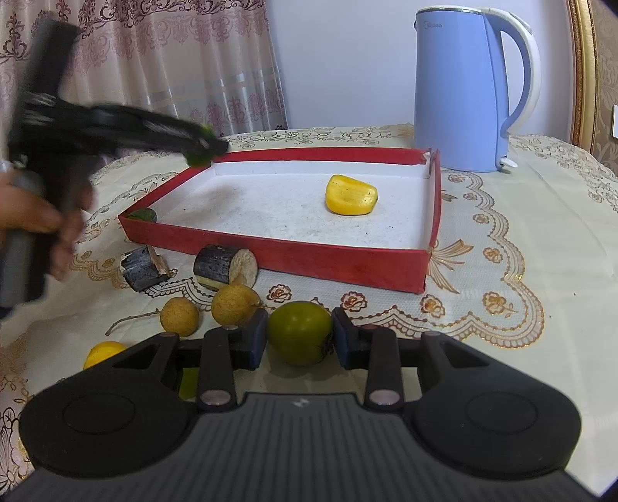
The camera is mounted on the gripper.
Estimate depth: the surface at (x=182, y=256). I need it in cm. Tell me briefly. The depth is 25.2 cm.
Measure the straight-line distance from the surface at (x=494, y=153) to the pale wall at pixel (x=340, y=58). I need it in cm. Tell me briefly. Straight line: 93.3 cm.
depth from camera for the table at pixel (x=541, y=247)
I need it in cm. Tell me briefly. That's 18.8 cm.
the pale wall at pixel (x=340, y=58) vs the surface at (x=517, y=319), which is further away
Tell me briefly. That would be the pale wall at pixel (x=340, y=58).
